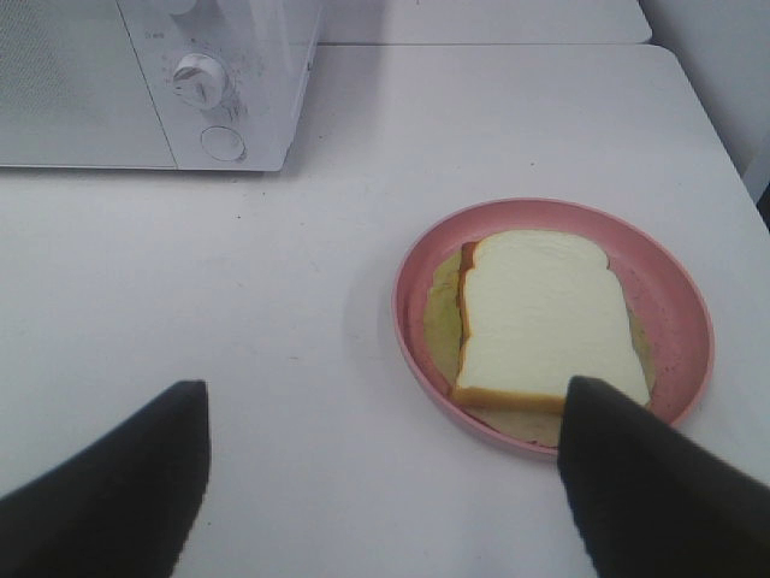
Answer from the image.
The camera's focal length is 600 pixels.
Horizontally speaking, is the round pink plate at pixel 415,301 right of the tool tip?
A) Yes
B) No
A

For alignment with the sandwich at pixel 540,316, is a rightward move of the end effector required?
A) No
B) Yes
B

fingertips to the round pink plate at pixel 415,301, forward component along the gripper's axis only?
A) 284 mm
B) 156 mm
A

